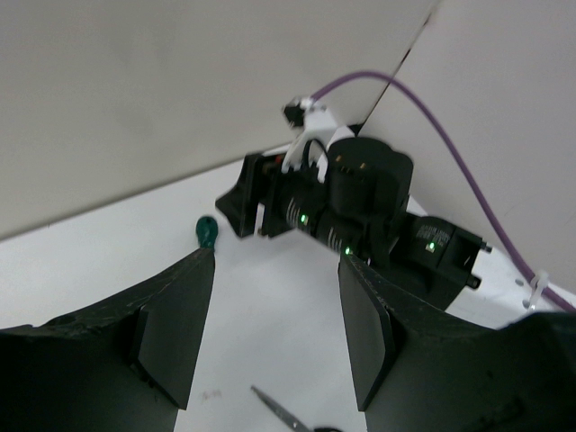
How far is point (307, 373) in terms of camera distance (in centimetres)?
48.9

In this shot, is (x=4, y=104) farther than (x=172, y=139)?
No

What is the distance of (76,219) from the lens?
1.633 ft

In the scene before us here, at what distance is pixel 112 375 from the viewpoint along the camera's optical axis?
0.07 metres

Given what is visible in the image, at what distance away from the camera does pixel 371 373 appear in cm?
8.8

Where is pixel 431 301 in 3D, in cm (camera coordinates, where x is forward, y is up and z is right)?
(30.1, -7.1, 12.3)

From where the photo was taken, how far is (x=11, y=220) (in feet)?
1.43

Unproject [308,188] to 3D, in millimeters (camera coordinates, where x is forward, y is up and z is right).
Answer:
(366, 32, 21)

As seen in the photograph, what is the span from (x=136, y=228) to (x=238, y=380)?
26.2cm

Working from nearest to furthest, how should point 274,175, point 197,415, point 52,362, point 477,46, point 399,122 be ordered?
point 52,362
point 274,175
point 197,415
point 477,46
point 399,122

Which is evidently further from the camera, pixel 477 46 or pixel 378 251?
pixel 477 46

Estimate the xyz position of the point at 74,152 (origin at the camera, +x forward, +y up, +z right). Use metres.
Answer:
(0.411, 0.078, -0.251)

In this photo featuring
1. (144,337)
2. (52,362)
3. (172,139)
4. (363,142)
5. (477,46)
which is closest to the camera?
(52,362)

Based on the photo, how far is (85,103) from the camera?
0.37 meters

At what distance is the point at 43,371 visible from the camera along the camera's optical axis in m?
0.05

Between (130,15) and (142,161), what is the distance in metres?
0.21

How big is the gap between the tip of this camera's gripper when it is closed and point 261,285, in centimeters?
40.1

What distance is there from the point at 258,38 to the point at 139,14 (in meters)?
0.16

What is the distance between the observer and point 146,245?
51.3 centimetres

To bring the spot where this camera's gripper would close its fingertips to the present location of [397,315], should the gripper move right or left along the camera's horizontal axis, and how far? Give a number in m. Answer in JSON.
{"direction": "right", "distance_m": 0.031}

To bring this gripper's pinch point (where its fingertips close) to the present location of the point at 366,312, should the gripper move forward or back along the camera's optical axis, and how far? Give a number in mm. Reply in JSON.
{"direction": "back", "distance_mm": 56}

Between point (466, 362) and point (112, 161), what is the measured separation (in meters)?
0.50

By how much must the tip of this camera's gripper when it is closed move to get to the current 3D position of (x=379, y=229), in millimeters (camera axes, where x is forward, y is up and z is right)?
(151, 8, 84)

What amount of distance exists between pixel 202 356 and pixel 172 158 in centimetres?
28.9

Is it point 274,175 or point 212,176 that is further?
point 212,176

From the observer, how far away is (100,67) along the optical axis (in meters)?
0.34

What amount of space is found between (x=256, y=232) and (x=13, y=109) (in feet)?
0.87
